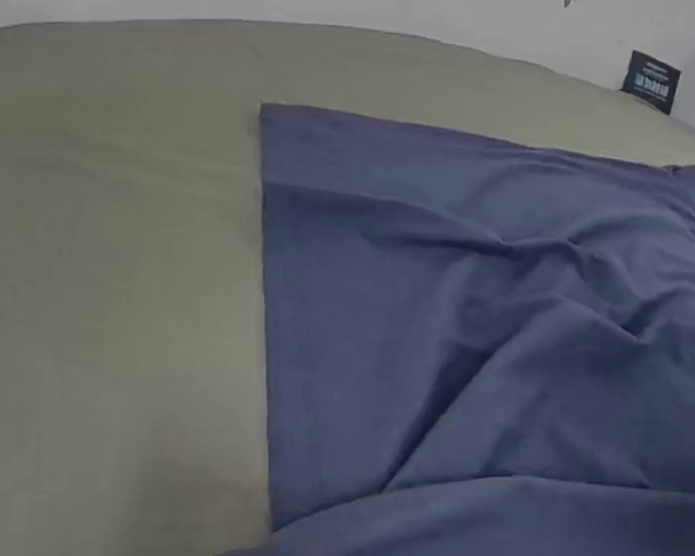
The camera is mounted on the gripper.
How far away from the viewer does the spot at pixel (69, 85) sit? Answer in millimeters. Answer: About 502 mm from the camera.
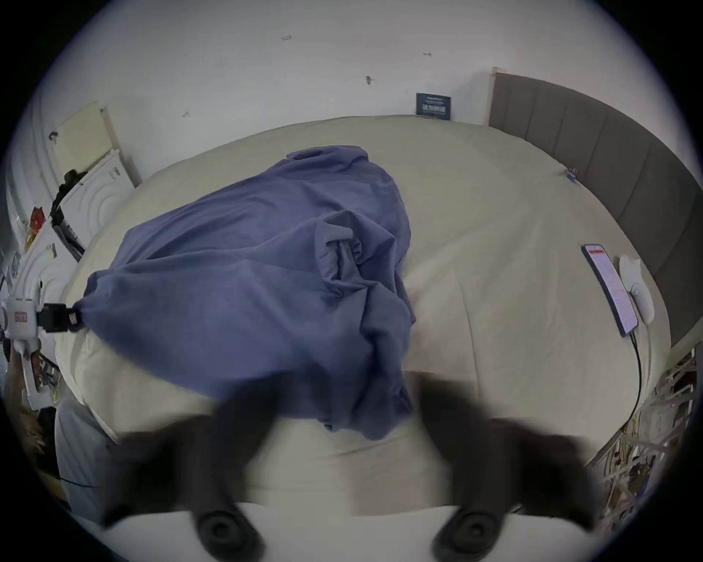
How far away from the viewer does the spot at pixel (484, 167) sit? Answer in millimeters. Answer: About 318 mm from the camera.
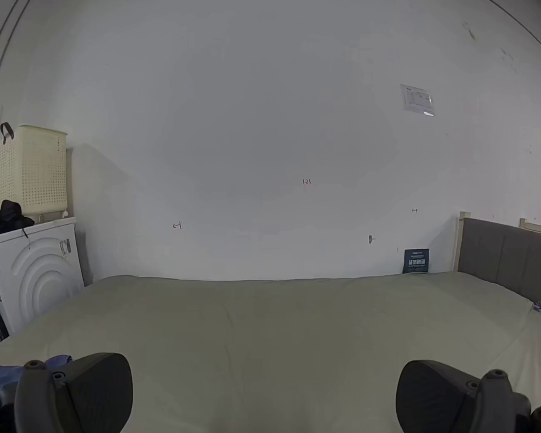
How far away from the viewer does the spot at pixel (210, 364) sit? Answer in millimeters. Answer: About 465 mm from the camera.
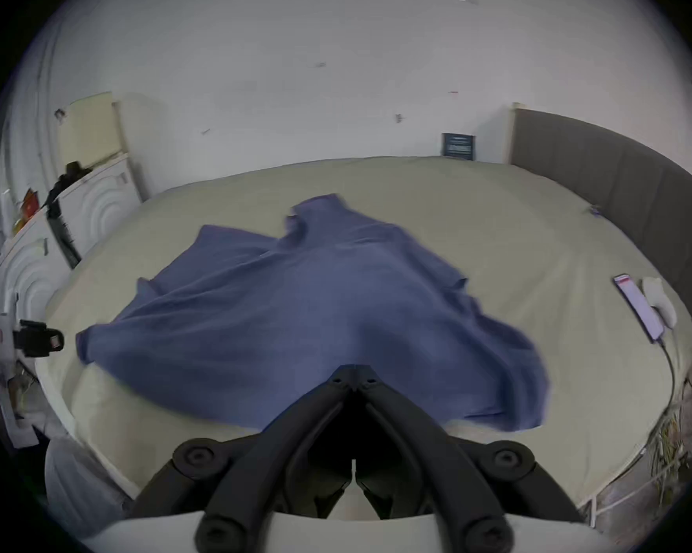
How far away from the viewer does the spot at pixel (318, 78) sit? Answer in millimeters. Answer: About 731 mm from the camera.
